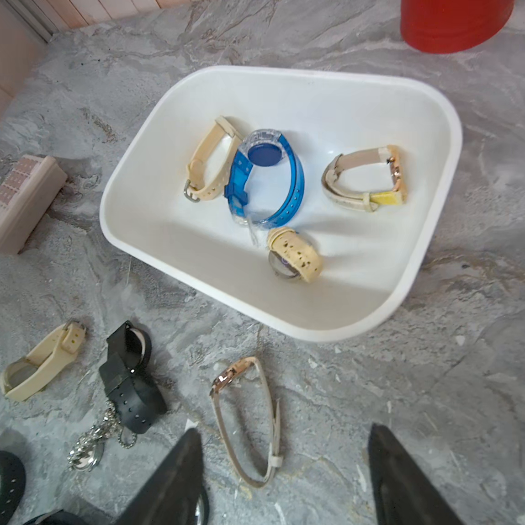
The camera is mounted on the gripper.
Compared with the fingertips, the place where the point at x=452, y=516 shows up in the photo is lower.
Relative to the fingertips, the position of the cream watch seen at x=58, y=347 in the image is higher.
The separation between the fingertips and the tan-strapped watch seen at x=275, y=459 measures 0.120m.
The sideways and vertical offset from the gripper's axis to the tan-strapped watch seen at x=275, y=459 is 0.010m to the left and 0.102m down.
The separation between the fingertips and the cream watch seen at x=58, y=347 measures 0.275m.
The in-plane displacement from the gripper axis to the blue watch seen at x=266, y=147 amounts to 0.022m to the left and 0.059m up.
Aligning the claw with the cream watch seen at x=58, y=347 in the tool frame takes 0.208m to the left and 0.093m down.
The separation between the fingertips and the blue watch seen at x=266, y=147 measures 0.222m.
